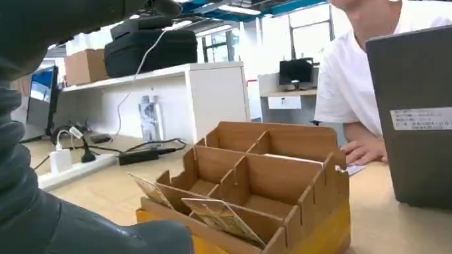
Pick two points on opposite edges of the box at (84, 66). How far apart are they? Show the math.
Real size ≈ 11.0 cm
Endpoints: (82, 51), (87, 82)
Apparent size = √((87 − 82)² + (82 − 51)²) = 31 px
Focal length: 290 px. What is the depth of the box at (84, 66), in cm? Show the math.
Distance = focal length × real size / apparent size = 290 × 11.0 / 31 = 102.9 cm
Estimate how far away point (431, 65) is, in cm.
29.2
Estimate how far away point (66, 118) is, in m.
1.527
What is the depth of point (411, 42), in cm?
29.0
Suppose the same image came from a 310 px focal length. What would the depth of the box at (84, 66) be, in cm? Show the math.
Distance = focal length × real size / apparent size = 310 × 11.0 / 31 = 110.0 cm
